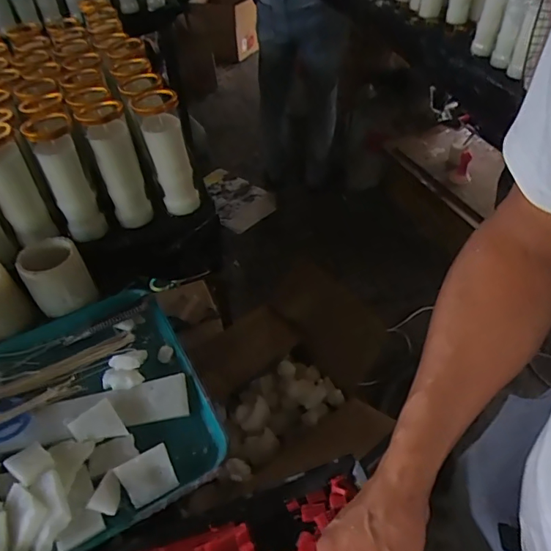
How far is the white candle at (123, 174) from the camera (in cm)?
81.7
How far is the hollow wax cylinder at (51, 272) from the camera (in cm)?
75.2
